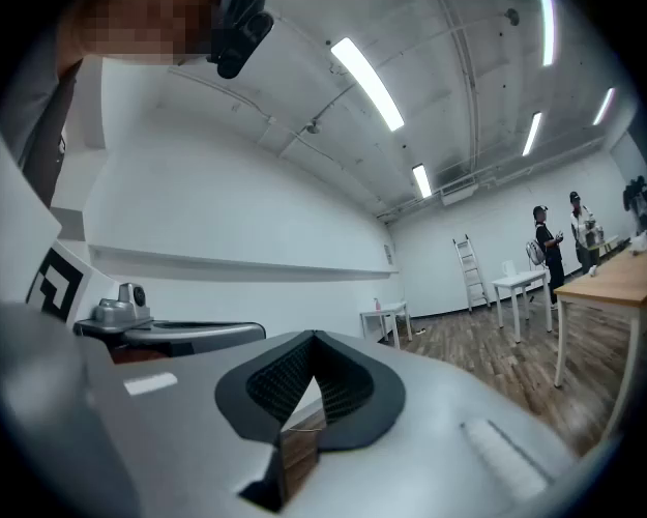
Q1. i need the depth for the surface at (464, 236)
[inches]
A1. 135.3 in

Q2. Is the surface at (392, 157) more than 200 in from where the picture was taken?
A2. nope

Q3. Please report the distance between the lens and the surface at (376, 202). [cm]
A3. 373.2 cm

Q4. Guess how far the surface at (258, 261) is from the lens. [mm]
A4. 1375 mm

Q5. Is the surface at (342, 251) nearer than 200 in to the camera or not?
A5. yep

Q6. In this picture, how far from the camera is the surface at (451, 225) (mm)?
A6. 3671 mm

